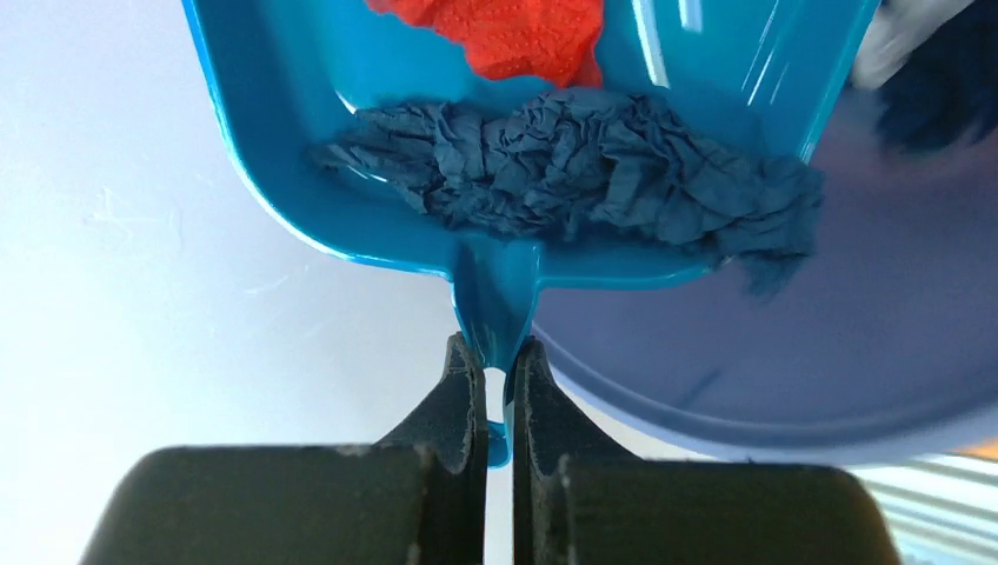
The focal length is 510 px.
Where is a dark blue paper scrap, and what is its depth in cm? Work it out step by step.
Pixel: (577, 165)
Opposite edges: (552, 242), (584, 89)
Size in the image = sqrt((584 - 552)**2 + (242 - 89)**2) = 156 px
Actual size ~ 3.6 cm
Depth = focal length * actual size / size in the image = 510 * 3.6 / 156 = 11.8 cm
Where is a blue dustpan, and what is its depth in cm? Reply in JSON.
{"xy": [354, 225], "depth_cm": 12.0}
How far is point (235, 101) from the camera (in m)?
0.102
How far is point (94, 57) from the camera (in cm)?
20.2
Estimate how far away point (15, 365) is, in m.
0.188
